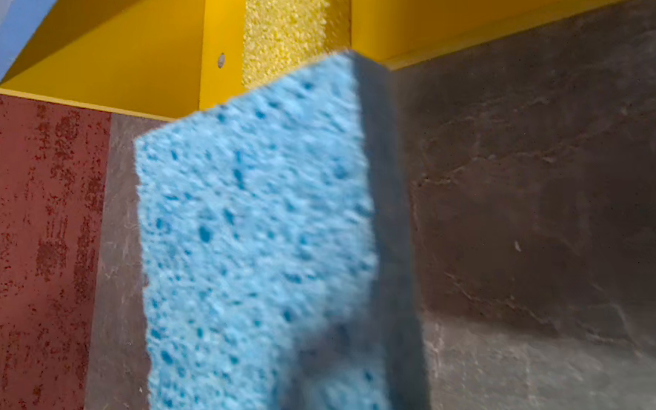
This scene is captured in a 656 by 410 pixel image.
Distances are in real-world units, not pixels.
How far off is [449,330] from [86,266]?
541 millimetres

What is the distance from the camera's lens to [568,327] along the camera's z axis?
0.16 m

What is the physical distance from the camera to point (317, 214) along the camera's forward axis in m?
0.10

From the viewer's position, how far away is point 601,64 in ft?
0.51

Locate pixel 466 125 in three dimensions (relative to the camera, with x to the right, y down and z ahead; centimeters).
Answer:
(5.5, -3.0, 19.5)

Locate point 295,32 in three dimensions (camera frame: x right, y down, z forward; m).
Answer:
(-0.016, -0.080, 0.241)

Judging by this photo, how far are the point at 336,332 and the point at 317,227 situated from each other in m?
0.02

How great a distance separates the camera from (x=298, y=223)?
4.00 inches

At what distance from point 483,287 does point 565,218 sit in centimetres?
3.9

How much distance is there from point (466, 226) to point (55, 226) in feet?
1.80

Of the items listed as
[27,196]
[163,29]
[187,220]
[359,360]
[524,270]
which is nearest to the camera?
[359,360]

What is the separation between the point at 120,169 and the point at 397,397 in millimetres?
495

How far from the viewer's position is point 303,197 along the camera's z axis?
0.10 m

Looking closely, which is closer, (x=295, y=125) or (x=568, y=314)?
(x=295, y=125)

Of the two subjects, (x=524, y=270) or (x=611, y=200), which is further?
(x=524, y=270)

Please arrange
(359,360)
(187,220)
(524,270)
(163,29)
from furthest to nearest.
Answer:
(163,29), (524,270), (187,220), (359,360)

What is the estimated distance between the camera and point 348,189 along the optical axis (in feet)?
0.31

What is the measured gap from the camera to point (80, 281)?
61.4 centimetres

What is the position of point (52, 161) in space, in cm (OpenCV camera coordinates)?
(-32.3, -5.0, 59.0)

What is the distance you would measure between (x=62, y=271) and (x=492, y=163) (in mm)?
564

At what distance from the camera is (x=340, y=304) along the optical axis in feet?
0.31

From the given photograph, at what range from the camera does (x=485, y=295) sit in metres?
0.19

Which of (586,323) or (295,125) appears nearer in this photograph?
(295,125)
